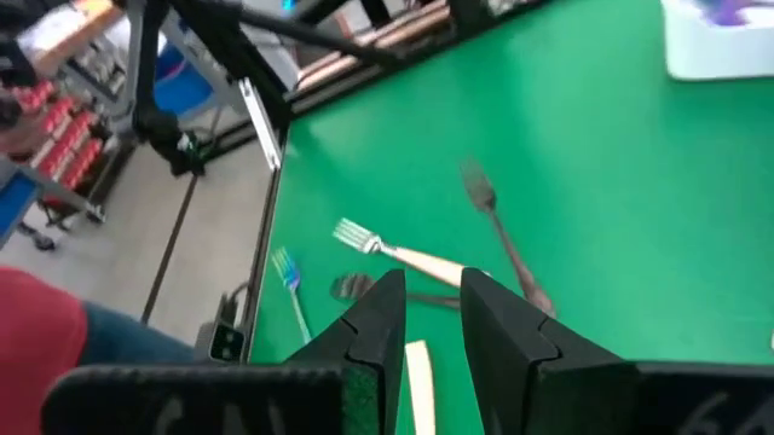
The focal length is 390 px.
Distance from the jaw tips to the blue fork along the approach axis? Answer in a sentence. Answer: The blue fork lies ahead of the gripper tips, along the gripper axis, by 33.7 cm.
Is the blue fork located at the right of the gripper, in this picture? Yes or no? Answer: No
